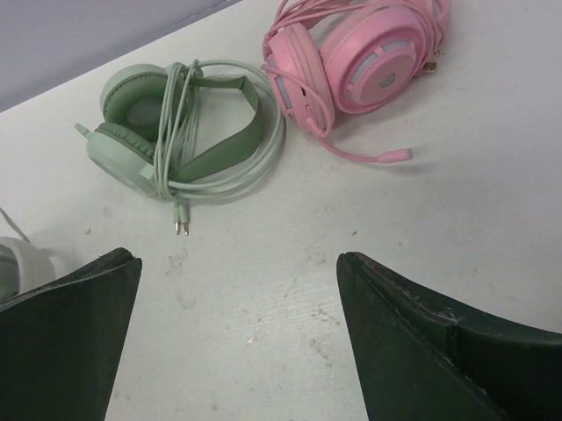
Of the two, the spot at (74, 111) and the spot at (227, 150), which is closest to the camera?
spot at (227, 150)
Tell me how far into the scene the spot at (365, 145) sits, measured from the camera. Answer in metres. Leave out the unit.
0.407
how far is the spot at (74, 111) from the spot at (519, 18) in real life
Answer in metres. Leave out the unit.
0.590
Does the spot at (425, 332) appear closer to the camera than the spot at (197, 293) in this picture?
yep
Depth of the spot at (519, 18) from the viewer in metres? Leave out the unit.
0.397
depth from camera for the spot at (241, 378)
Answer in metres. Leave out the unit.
0.372
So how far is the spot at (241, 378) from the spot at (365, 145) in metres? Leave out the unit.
0.268
